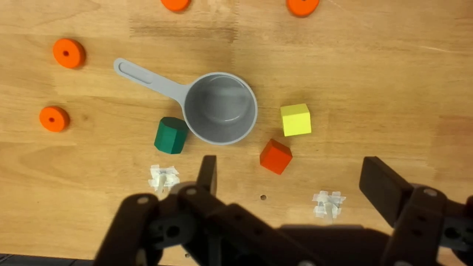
Which is further off, the green faceted block at (171, 136) or the table at (293, 181)? Answer: table
The green faceted block at (171, 136) width? Use inches. Leave out the unit. Answer: 1.5
